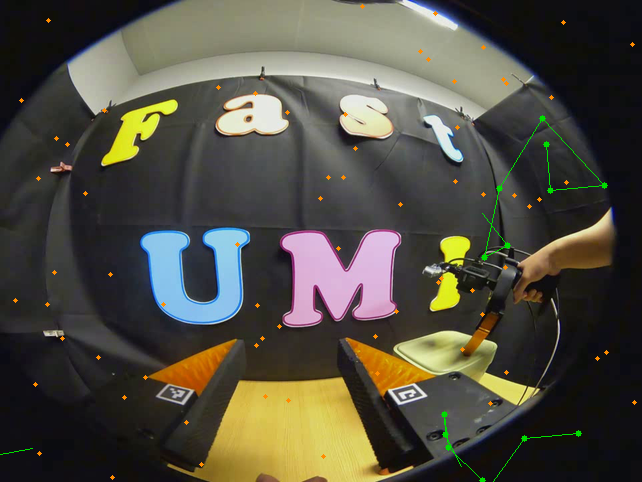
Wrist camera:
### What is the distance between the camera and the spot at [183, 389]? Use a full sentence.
The spot at [183, 389] is at a depth of 5.3 cm.

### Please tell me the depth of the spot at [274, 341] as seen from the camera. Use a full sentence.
The picture puts the spot at [274, 341] at a depth of 56.6 cm.

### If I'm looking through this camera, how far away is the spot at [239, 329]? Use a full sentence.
The camera sees the spot at [239, 329] at a depth of 54.5 cm.

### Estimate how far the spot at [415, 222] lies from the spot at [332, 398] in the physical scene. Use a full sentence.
The 3D distance between the spot at [332, 398] and the spot at [415, 222] comes to 68.9 cm.

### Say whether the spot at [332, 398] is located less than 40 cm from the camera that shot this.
nope

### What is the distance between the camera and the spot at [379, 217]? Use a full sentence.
The distance from the camera to the spot at [379, 217] is 60.1 cm.

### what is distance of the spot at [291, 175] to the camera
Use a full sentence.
The spot at [291, 175] lies at roughly 54.5 cm from the camera.

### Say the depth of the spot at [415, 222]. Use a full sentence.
Relative to the camera, the spot at [415, 222] sits at a depth of 62.3 cm.

